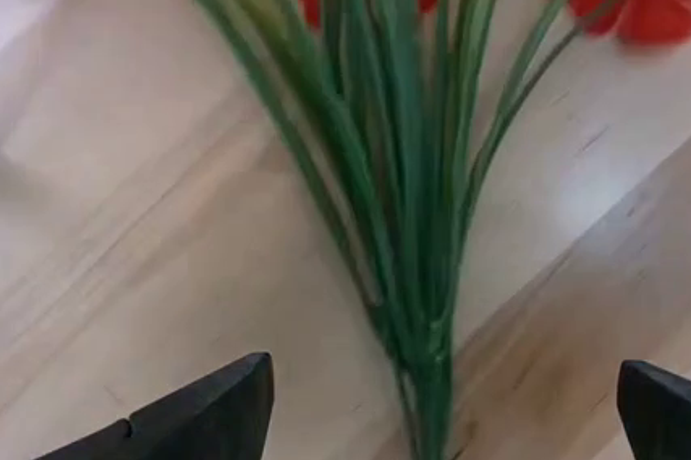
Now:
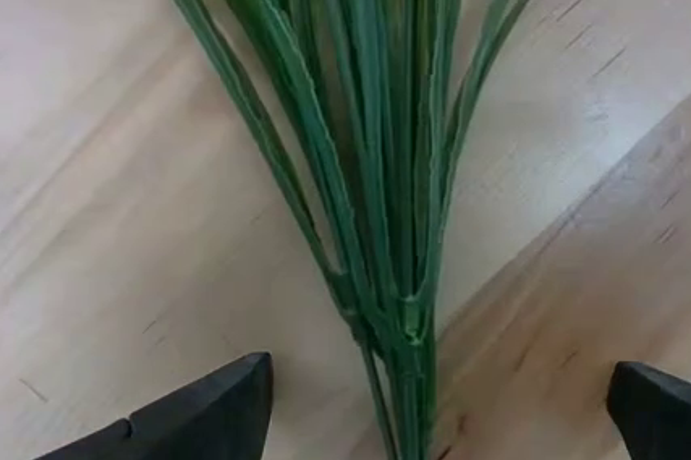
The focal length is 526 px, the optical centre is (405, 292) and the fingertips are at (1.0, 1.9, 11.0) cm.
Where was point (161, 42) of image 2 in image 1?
[236, 115]
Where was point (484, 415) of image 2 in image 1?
[490, 423]
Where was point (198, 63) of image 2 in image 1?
[265, 132]
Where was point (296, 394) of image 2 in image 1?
[333, 402]
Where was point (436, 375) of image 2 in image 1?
[452, 388]
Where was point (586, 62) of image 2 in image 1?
[574, 140]
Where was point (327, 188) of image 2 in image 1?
[370, 232]
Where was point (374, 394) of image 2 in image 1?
[401, 402]
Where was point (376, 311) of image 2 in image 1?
[406, 334]
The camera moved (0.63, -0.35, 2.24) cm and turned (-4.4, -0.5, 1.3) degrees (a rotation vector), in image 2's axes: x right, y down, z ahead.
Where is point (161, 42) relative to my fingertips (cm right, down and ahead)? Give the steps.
Match in image 1: (236, 115)
Lens distortion: small
Without the rotation = (236, 115) rotated by (4.4, 0.5, -1.3) degrees = (232, 73)
Parallax in x = 232 - 161 = 71 px
Pixels from centre = 232 - 405 = -173 px
Depth = (focal length * move right - pixels from centre * move ahead) / parallax = (526 * 0.63 - (-173) * 2.24) / 71 = (331.38 - (-387.52)) / 71 = 718.9 / 71 = 10.1 cm
Right of the camera = (x - centre x) * depth / focal length = (161 - 405) * 10.1 / 526 = -4.7 cm
Down from the camera = (y - centre y) * depth / focal length = (42 - 292) * 10.1 / 526 = -4.8 cm
Offset = (right, down, depth) - fingertips = (-4.7, -4.8, 10.1) - (1.0, 1.9, 11.0) = (-5.7, -6.7, -0.9) cm
If I closed now, would that point be between the fingertips? no
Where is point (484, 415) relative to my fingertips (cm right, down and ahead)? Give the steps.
Match in image 1: (490, 423)
Lens distortion: small
Without the rotation = (490, 423) rotated by (4.4, 0.5, -1.3) degrees = (496, 379)
Parallax in y = 379 - 415 = -36 px
Pixels from centre = 379 - 292 = 87 px
Depth = (focal length * move down - pixels from centre * move ahead) / parallax = (526 * (-0.35) - 87 * 2.24) / (-36) = (-184.1 - 194.88) / (-36) = -378.98 / (-36) = 10.5 cm
Right of the camera = (x - centre x) * depth / focal length = (484 - 405) * 10.5 / 526 = 1.6 cm
Down from the camera = (y - centre y) * depth / focal length = (415 - 292) * 10.5 / 526 = 2.5 cm
Offset = (right, down, depth) - fingertips = (1.6, 2.5, 10.5) - (1.0, 1.9, 11.0) = (0.6, 0.6, -0.5) cm
If I closed now, would that point be between the fingertips? yes
